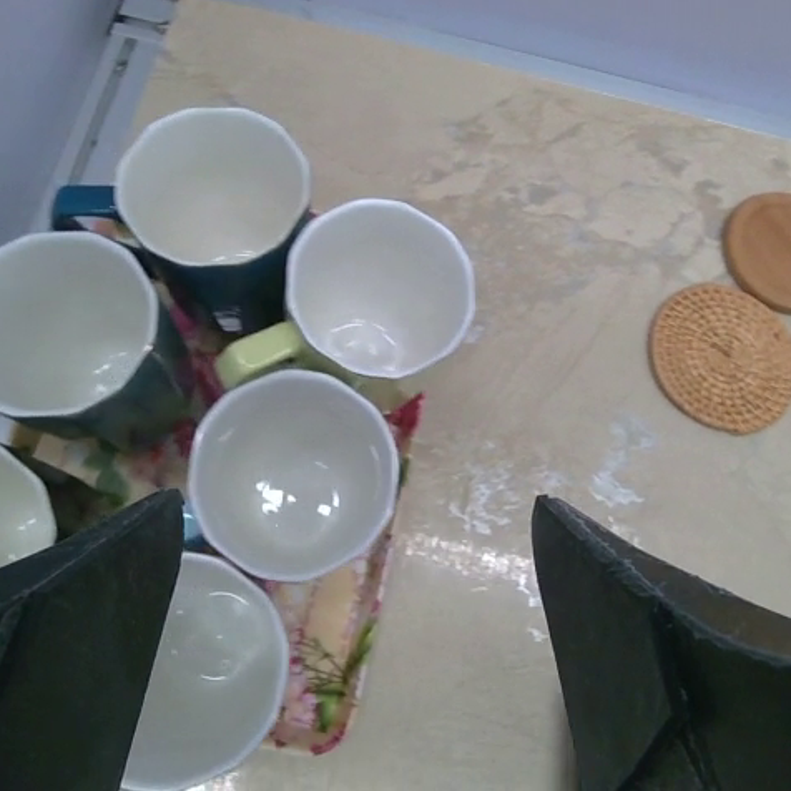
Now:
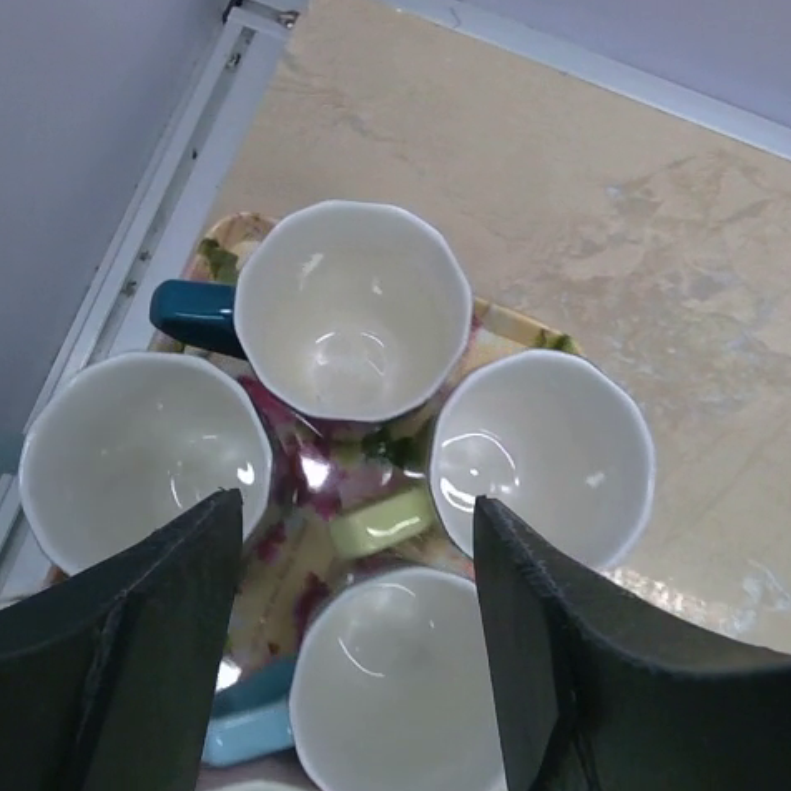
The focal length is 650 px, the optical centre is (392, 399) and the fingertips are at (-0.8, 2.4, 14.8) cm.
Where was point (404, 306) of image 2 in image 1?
[258, 190]
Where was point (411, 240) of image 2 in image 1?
[257, 134]
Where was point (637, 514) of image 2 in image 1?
[457, 328]
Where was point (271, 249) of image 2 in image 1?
[143, 150]
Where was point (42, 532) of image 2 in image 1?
out of view
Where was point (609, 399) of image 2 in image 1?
[430, 235]
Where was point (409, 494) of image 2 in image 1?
[279, 329]
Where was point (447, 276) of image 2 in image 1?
[289, 158]
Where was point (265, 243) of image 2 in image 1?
[137, 145]
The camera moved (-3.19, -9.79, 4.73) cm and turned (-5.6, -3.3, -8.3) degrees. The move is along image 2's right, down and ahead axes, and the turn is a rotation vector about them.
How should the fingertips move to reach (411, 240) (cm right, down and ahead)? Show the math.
Same point in image 1: (257, 134)
Lens distortion: small
Without the rotation = (257, 134) rotated by (5.6, 3.3, 8.3) degrees = (336, 45)
Parallax in y = 45 - 240 = -195 px
Pixels from centre = 45 - 399 = -354 px
Depth = (focal length * move down - pixels from centre * move ahead) / parallax = (650 * (-9.79) - (-354) * 4.73) / (-195) = (-6363.5 - (-1674.42)) / (-195) = -4689.08 / (-195) = 24.0 cm
Right of the camera = (x - centre x) * depth / focal length = (411 - 392) * 24.0 / 650 = 0.7 cm
Down from the camera = (y - centre y) * depth / focal length = (240 - 399) * 24.0 / 650 = -5.9 cm
From the fingertips = (right, down, depth) - fingertips = (0.7, -5.9, 24.0) - (-0.8, 2.4, 14.8) = (1.5, -8.3, 9.2) cm
Between the fingers? no
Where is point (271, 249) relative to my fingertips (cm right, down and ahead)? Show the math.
Same point in image 1: (143, 150)
Lens distortion: small
Without the rotation = (143, 150) rotated by (5.6, 3.3, 8.3) degrees = (218, 48)
Parallax in y = 48 - 249 = -201 px
Pixels from centre = 48 - 399 = -351 px
Depth = (focal length * move down - pixels from centre * move ahead) / parallax = (650 * (-9.79) - (-351) * 4.73) / (-201) = (-6363.5 - (-1660.23)) / (-201) = -4703.27 / (-201) = 23.4 cm
Right of the camera = (x - centre x) * depth / focal length = (271 - 392) * 23.4 / 650 = -4.4 cm
Down from the camera = (y - centre y) * depth / focal length = (249 - 399) * 23.4 / 650 = -5.4 cm
From the fingertips = (right, down, depth) - fingertips = (-4.4, -5.4, 23.4) - (-0.8, 2.4, 14.8) = (-3.6, -7.8, 8.6) cm
Between the fingers? no
